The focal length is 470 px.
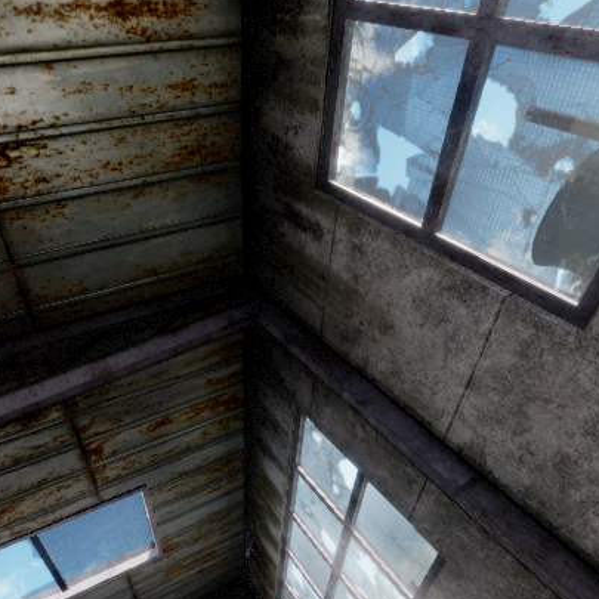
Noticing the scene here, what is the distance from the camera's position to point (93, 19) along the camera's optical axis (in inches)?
129

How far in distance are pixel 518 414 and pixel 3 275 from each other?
394 cm

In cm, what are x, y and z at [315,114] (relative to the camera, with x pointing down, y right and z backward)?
(-127, 9, -349)

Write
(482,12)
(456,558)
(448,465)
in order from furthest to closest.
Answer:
(456,558) > (448,465) > (482,12)

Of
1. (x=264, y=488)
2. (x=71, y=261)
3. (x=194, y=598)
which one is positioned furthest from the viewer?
(x=194, y=598)

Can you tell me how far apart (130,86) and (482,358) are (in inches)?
124

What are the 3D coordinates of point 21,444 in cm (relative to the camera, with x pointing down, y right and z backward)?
(155, -298, -466)

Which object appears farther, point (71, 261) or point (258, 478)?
point (258, 478)

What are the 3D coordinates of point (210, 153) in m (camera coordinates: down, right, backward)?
(-1.26, -0.80, -4.24)

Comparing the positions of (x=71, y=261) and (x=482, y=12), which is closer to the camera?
(x=482, y=12)

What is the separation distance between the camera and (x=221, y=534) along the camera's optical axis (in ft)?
26.0

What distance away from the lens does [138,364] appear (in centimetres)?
390

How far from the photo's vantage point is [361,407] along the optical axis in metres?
3.69

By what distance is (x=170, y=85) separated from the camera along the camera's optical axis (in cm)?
377

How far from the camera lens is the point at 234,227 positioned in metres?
4.76

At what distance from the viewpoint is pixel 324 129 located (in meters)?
3.56

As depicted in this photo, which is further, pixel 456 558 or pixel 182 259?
pixel 182 259

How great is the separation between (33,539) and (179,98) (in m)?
5.59

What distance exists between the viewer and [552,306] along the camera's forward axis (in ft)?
8.59

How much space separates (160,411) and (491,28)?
4.79 m

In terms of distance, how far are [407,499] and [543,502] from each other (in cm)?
131

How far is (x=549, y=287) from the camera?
2.65m

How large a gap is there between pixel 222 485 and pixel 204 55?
585cm
